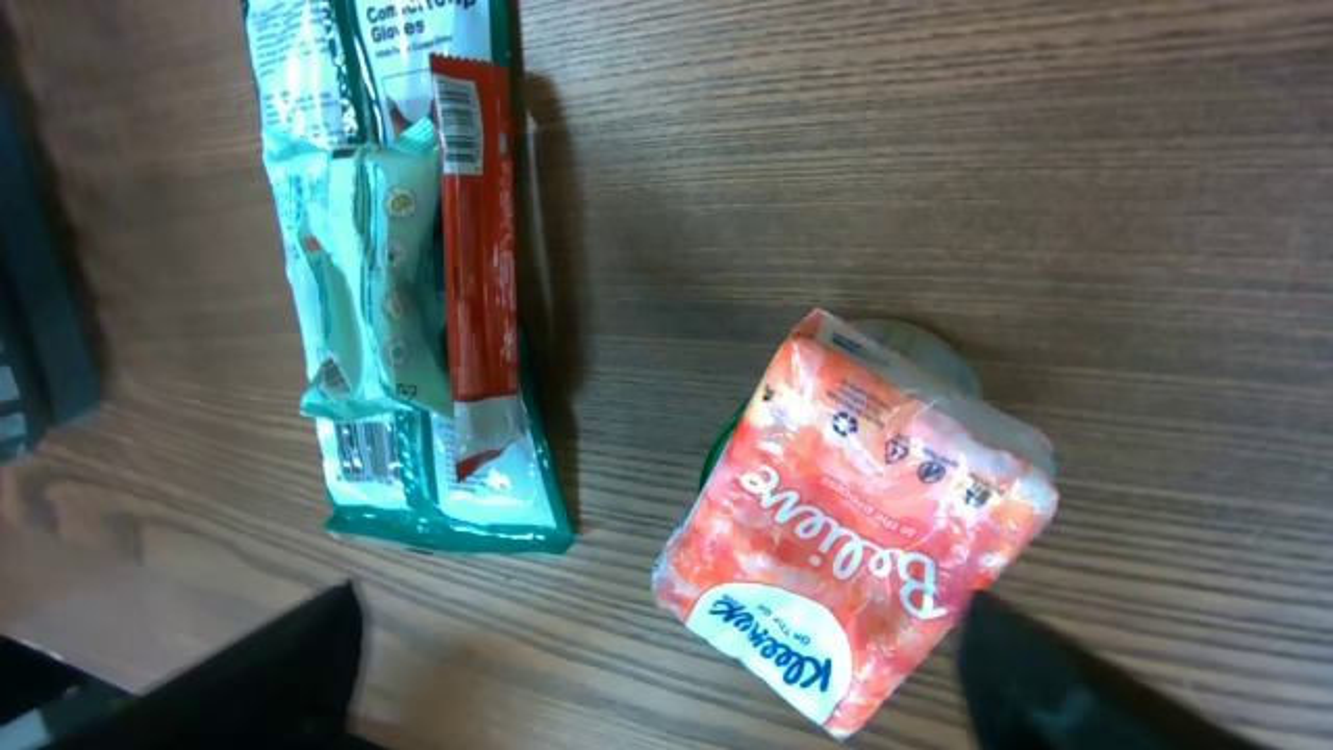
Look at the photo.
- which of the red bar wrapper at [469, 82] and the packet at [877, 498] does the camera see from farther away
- The red bar wrapper.
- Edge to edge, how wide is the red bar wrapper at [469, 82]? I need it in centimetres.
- ~2.5 centimetres.
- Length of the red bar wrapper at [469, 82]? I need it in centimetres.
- ~14.5 centimetres.
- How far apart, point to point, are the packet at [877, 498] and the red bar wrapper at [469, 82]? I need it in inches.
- ~7.8 inches.
